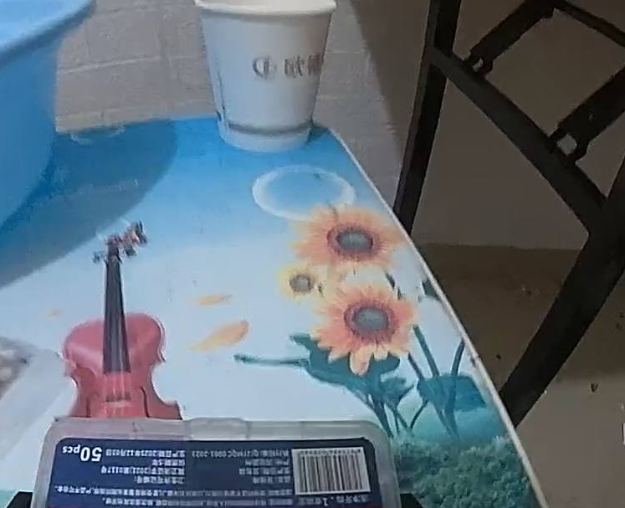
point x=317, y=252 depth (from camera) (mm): 214
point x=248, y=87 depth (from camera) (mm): 256
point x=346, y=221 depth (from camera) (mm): 235
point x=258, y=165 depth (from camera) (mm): 271
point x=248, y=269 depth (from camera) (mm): 202
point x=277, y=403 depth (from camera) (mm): 152
